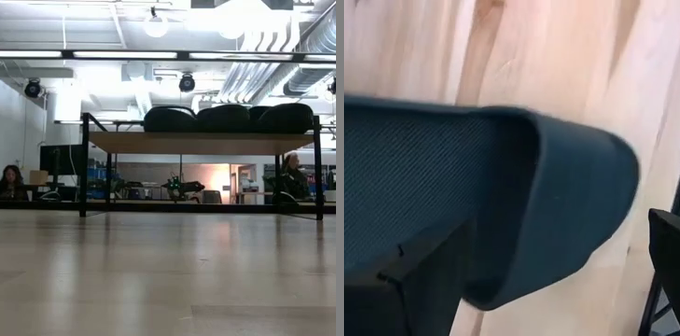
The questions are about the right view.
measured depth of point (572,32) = 19.0 centimeters
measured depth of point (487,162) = 15.8 centimeters
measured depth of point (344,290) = 4.6 centimeters
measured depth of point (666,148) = 26.8 centimeters
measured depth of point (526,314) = 22.0 centimeters
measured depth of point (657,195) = 27.6 centimeters
